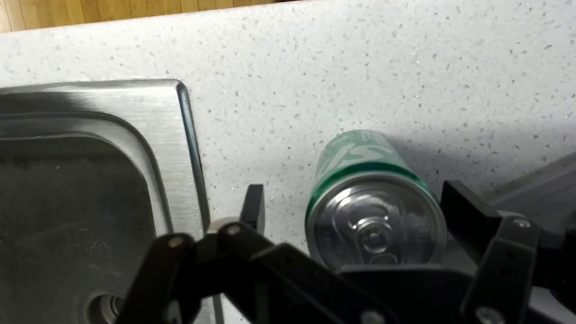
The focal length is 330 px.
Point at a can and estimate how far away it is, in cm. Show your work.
Pixel: (375, 217)
Endpoints: (309, 201), (432, 193)
Size in pixels = √((432 - 309)² + (201 - 193)²) = 123 px
Real size ≈ 4.7 cm
Depth = focal length × real size / size in pixels = 330 × 4.7 / 123 = 12.6 cm
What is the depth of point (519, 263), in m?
0.085
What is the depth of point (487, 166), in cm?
21.6
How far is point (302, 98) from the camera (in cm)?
22.3
